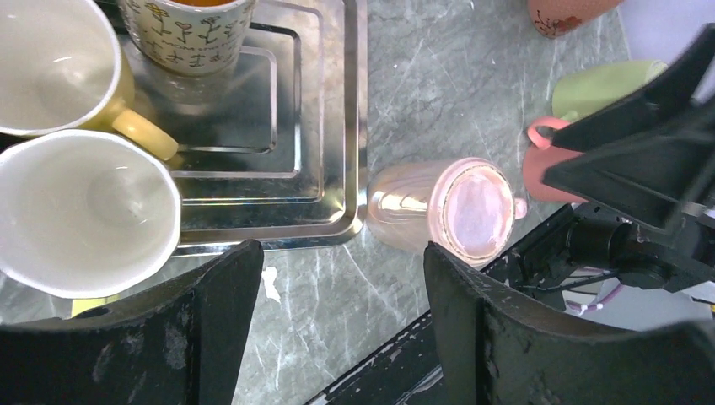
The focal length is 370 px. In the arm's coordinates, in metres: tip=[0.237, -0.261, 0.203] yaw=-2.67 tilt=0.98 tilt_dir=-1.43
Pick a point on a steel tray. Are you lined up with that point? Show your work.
Steel tray: at (266, 120)
Spot straight below the gripper: (256, 226)
Offset right in the image ≈ 0.007 m
Offset up in the image ≈ 0.093 m
Image right, in the arm's axes = (cos(yaw), sin(yaw)) = (cos(-2.67), sin(-2.67)) = (-0.891, -0.454)
Image up, in the arm's axes = (-sin(yaw), cos(yaw)) = (0.454, -0.891)
Move = offset right * image right + offset up * image up = 0.007 * (-0.891, -0.454) + 0.093 * (0.454, -0.891) = (0.036, -0.086) m
New position = tip + move = (0.237, -0.261) + (0.036, -0.086) = (0.273, -0.347) m
Length of the move = sqrt(0.036^2 + (-0.086)^2) = 0.093 m
Lined up (within 0.02 m)? 0.093 >= 0.02, so no
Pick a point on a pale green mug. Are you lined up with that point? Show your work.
Pale green mug: at (589, 89)
Spot straight below the gripper: (256, 226)
Offset right in the image ≈ 0.374 m
Offset up in the image ≈ 0.161 m
Image right, in the arm's axes = (cos(yaw), sin(yaw)) = (cos(-2.67), sin(-2.67)) = (-0.891, -0.454)
Image up, in the arm's axes = (-sin(yaw), cos(yaw)) = (0.454, -0.891)
Move = offset right * image right + offset up * image up = 0.374 * (-0.891, -0.454) + 0.161 * (0.454, -0.891) = (-0.260, -0.313) m
New position = tip + move = (0.237, -0.261) + (-0.260, -0.313) = (-0.023, -0.574) m
Length of the move = sqrt((-0.260)^2 + (-0.313)^2) = 0.407 m
Lined up (within 0.02 m)? 0.407 >= 0.02, so no
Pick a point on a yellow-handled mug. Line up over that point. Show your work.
Yellow-handled mug: at (66, 73)
Spot straight below the gripper: (256, 226)
Offset right in the image ≈ -0.135 m
Offset up in the image ≈ 0.109 m
Image right, in the arm's axes = (cos(yaw), sin(yaw)) = (cos(-2.67), sin(-2.67)) = (-0.891, -0.454)
Image up, in the arm's axes = (-sin(yaw), cos(yaw)) = (0.454, -0.891)
Move = offset right * image right + offset up * image up = -0.135 * (-0.891, -0.454) + 0.109 * (0.454, -0.891) = (0.170, -0.036) m
New position = tip + move = (0.237, -0.261) + (0.170, -0.036) = (0.407, -0.297) m
Length of the move = sqrt(0.170^2 + (-0.036)^2) = 0.174 m
Lined up already (within 0.02 m)? 0.174 >= 0.02, so no
